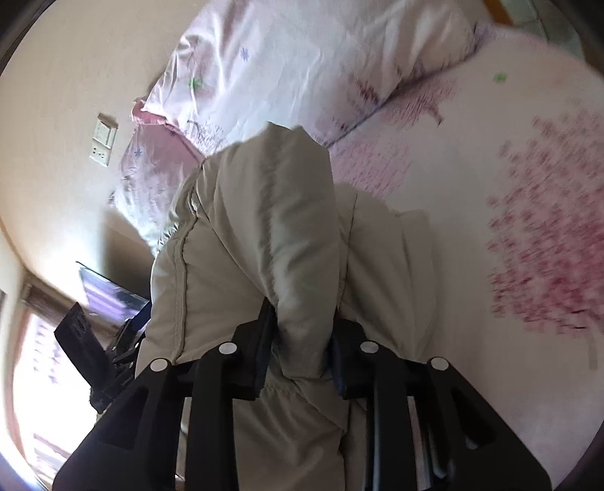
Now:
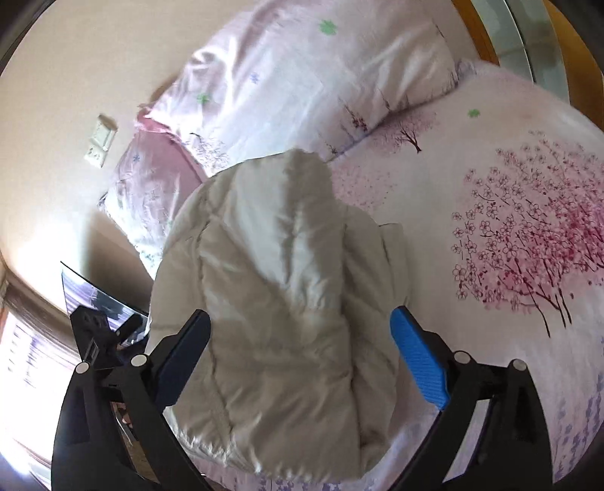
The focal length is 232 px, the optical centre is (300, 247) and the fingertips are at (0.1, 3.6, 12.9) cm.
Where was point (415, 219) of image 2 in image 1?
[442, 205]
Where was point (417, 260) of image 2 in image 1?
[446, 260]
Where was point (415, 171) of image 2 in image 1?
[437, 146]
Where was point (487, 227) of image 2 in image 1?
[530, 218]
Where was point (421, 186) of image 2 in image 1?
[446, 164]
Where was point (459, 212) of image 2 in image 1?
[496, 197]
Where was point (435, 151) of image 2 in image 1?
[459, 122]
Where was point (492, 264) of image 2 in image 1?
[537, 269]
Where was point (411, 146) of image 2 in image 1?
[431, 117]
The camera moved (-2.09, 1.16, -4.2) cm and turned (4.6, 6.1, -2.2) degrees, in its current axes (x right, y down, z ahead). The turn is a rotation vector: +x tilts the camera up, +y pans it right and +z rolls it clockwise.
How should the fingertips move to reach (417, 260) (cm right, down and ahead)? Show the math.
In image 1: (446, 260)
Lens distortion: large, but it has little effect on this depth
With the camera's turn undone = (446, 260) rotated by (-4.6, -6.1, 2.2) degrees = (414, 282)
Disparity in y = 282 - 260 = 22 px
Pixels from centre = 282 - 247 = 35 px
Depth = (focal length · move down - pixels from centre · move ahead) / disparity = (232 · 1.16 - 35 · (-4.2)) / 22 = (269.12 - (-147)) / 22 = 416.12 / 22 = 18.9 cm
Right of the camera ≈ 10.5 cm
Down from the camera ≈ 1.2 cm
From the fingertips = (right, down, depth) - fingertips = (10.5, 1.2, 18.9) - (0.1, 3.6, 12.9) = (10.4, -2.4, 6.0) cm
Would closing now pinch that exact spot? no
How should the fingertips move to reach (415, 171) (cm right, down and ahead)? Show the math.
In image 1: (437, 146)
Lens distortion: too large to triangulate
Depth ≈ 24.0 cm
Right of the camera ≈ 13.5 cm
Down from the camera ≈ -9.0 cm
From the fingertips = (right, down, depth) - fingertips = (13.5, -9.0, 24.0) - (0.1, 3.6, 12.9) = (13.4, -12.6, 11.1) cm
Would closing now pinch that exact spot? no
